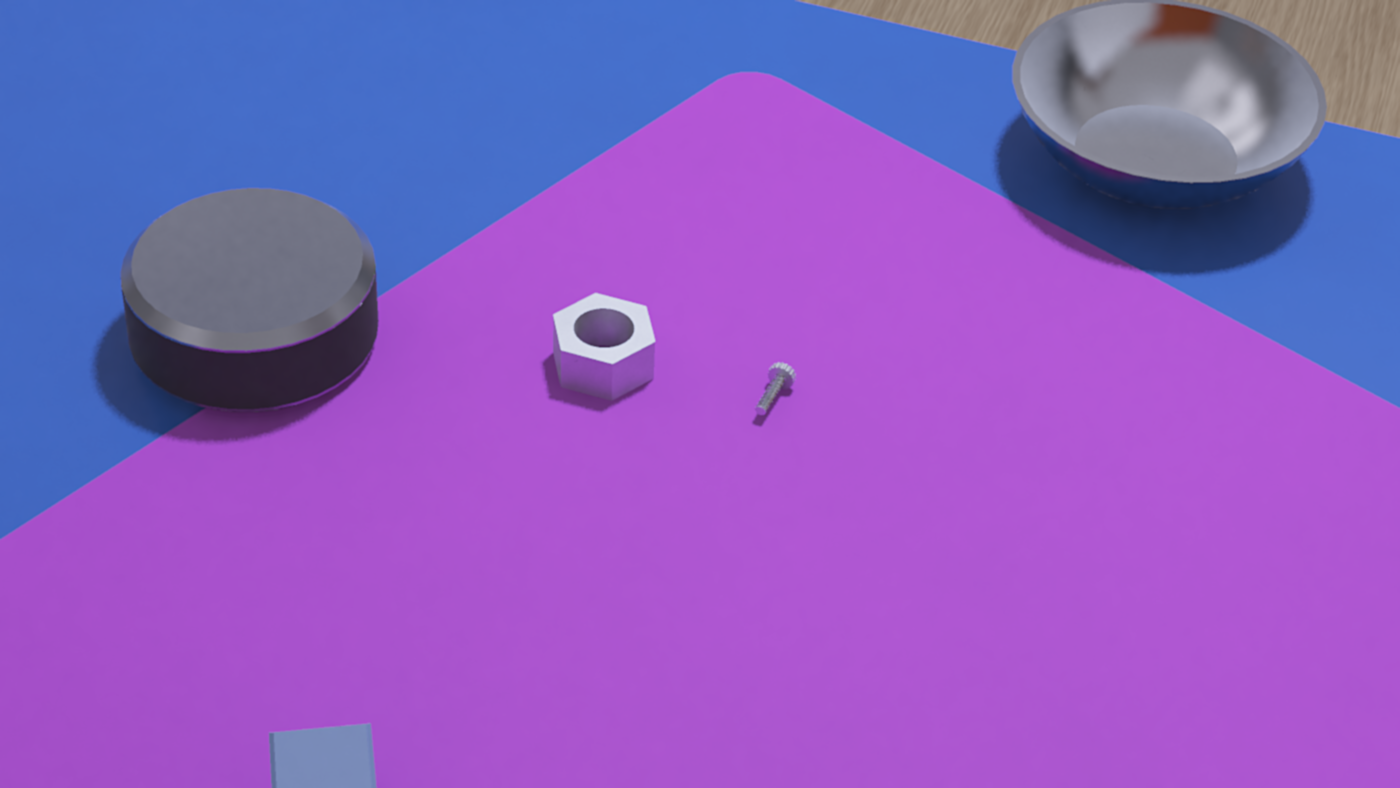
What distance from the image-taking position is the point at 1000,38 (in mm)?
2392

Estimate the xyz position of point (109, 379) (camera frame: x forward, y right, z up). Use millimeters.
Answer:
(916, -200, 5)

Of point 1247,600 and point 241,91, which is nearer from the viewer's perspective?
point 1247,600

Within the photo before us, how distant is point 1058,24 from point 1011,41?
137.0 cm

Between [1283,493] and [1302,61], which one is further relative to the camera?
[1302,61]

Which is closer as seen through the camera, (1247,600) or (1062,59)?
(1247,600)

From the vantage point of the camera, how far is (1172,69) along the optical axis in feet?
3.452

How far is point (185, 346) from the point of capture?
885 millimetres

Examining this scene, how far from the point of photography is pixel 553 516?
87.5 centimetres

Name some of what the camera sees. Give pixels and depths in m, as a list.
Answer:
- nut (603, 330): 0.933 m
- bolt (778, 382): 0.918 m

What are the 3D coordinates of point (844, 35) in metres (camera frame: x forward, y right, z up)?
(1.085, 0.058, 0.143)

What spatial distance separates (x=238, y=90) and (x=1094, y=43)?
13.01 inches

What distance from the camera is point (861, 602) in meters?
0.852

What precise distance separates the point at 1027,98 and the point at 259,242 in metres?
0.294

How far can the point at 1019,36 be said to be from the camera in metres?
2.396

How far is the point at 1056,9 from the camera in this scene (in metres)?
2.430

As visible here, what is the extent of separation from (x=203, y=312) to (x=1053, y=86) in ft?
1.129

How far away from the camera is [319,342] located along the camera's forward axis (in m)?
0.893
